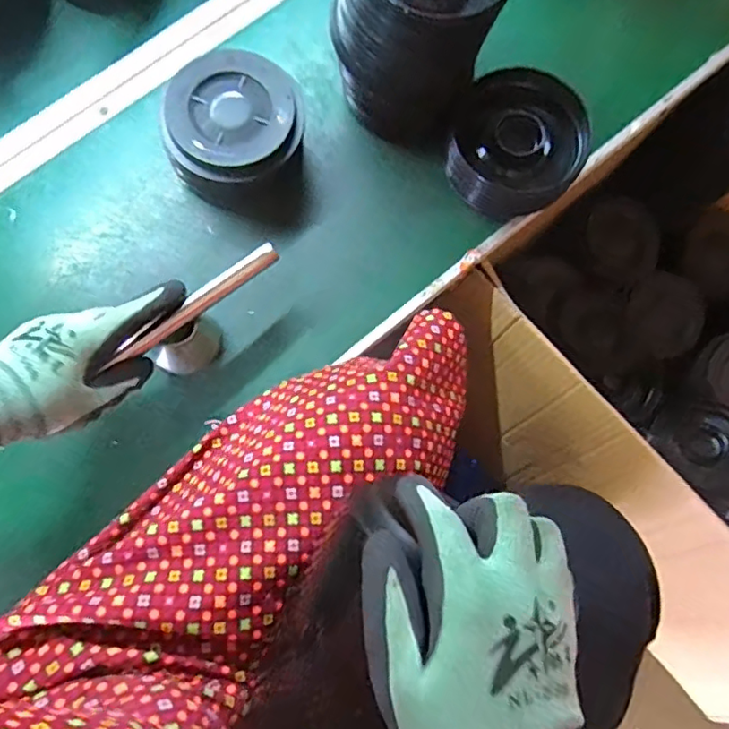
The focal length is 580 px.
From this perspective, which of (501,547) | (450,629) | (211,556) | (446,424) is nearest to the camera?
(450,629)

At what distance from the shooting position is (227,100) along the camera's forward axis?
0.501 m

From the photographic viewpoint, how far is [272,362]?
0.522 metres

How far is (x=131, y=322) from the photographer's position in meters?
0.427

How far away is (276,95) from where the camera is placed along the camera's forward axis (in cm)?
50.0

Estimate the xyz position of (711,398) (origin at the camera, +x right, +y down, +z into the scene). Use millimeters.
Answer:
(468, 47, 776)

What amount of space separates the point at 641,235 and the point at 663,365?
0.184 m

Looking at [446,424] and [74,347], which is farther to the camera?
[446,424]

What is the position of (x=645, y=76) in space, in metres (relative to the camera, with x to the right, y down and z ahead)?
(0.288, -0.295, 0.590)

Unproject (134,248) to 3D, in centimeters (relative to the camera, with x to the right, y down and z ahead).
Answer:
(-21.6, -10.9, 54.0)

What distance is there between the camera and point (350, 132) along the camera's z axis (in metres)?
0.567

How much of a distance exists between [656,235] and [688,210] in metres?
0.048

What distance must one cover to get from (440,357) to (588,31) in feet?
1.343

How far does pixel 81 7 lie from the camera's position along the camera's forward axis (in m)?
0.579

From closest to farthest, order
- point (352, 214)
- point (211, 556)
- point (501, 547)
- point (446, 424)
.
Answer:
point (501, 547)
point (211, 556)
point (446, 424)
point (352, 214)

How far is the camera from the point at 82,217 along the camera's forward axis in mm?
542

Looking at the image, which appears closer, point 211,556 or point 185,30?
point 211,556

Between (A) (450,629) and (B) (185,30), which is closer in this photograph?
(A) (450,629)

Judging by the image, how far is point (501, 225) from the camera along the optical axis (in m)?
0.554

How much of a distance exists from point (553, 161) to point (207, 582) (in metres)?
0.453

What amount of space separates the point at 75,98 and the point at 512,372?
20.02 inches

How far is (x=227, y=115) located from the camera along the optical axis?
50.1cm

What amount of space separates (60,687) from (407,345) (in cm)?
31.4
